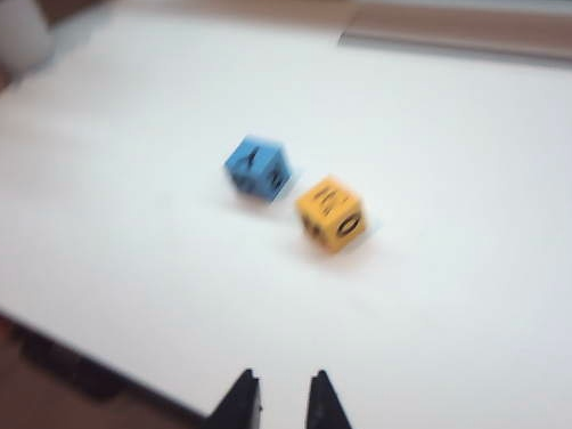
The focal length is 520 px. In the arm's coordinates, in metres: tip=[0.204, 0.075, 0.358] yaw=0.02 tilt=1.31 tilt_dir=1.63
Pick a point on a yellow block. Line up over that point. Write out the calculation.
Yellow block: at (329, 208)
Where the gripper would land: below the image
Gap right in the image ≈ -0.044 m
Gap up in the image ≈ 0.302 m
Image right, in the arm's axes = (cos(yaw), sin(yaw)) = (cos(0.02), sin(0.02)) = (1.000, 0.020)
Image up, in the arm's axes = (-sin(yaw), cos(yaw)) = (-0.020, 1.000)
Move = gap right × image right + gap up × image up = -0.044 × (1.000, 0.020) + 0.302 × (-0.020, 1.000) = (-0.050, 0.301) m
New position = tip + move = (0.204, 0.075) + (-0.050, 0.301) = (0.154, 0.376) m
Length of the move = √((-0.050)² + 0.301²) = 0.305 m
Lined up to begin with (within 0.02 m)? 0.305 ≥ 0.02, so no
